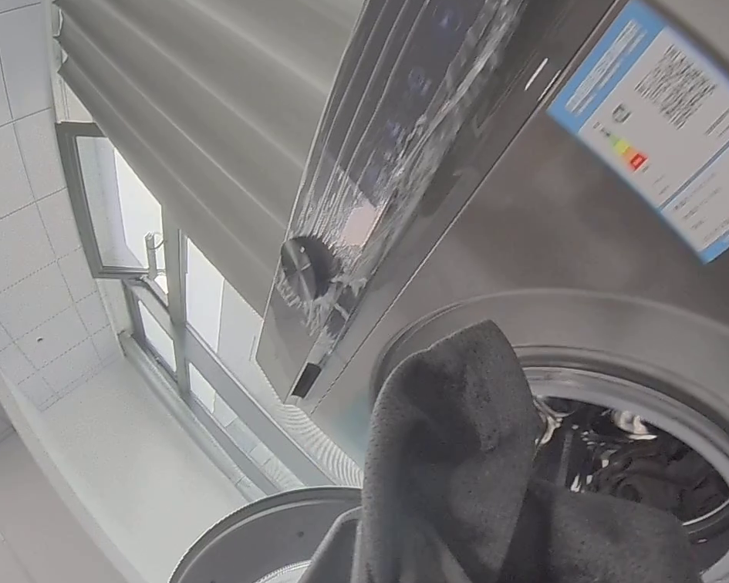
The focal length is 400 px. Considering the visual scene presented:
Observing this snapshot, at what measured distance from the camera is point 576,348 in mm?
239

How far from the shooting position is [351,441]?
0.51 meters

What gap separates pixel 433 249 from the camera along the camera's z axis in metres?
0.26

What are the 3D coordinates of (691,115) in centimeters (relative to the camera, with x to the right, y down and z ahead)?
(14.0, -7.7, 13.2)

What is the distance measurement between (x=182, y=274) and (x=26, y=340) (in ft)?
5.32

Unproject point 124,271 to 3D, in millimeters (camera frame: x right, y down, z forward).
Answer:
(-1737, -150, 2658)

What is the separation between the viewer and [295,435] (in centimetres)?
259.9

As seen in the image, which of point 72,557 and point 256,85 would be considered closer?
point 256,85

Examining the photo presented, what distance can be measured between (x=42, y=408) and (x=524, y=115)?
4.41m

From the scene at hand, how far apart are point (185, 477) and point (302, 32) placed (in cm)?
362.7

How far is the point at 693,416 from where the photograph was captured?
0.654 feet

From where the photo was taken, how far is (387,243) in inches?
11.01

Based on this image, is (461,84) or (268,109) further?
(268,109)

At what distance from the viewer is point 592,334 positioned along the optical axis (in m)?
0.23

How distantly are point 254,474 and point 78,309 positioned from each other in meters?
2.05

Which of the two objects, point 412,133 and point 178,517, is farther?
point 178,517

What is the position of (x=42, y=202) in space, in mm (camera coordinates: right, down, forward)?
(-1971, -553, 2044)

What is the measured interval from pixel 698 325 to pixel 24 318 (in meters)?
3.50

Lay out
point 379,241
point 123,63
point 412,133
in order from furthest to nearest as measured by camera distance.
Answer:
point 123,63 > point 379,241 > point 412,133

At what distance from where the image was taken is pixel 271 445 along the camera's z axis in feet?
8.71

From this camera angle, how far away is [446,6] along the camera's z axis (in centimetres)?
17.2

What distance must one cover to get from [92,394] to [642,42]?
170.23 inches

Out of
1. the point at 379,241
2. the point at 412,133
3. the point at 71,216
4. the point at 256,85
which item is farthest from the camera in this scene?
the point at 71,216
